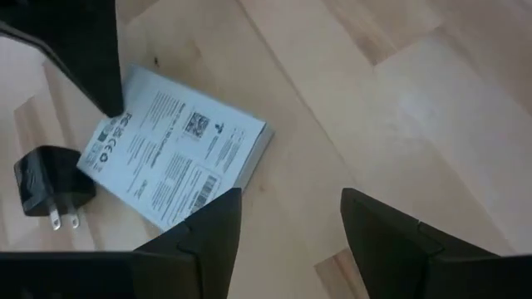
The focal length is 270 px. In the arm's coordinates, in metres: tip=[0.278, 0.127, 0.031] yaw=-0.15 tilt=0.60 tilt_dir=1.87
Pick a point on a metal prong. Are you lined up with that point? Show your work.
Metal prong: at (54, 214)
Where the gripper would land if lowered vertically: (310, 198)
Error right in the image ≈ -0.177 m
Error up in the image ≈ -0.013 m
Image right, in the arm's axes = (cos(yaw), sin(yaw)) = (cos(-0.15), sin(-0.15)) = (0.989, -0.149)
Image up, in the arm's axes = (-sin(yaw), cos(yaw)) = (0.149, 0.989)
Move = error right × image right + error up × image up = -0.177 × (0.989, -0.149) + (-0.013) × (0.149, 0.989) = (-0.177, 0.014) m
New position = tip + move = (0.278, 0.127) + (-0.177, 0.014) = (0.101, 0.141) m
Length of the move = √((-0.177)² + 0.014²) = 0.178 m
Lined up (within 0.02 m)? 0.178 ≥ 0.02, so no
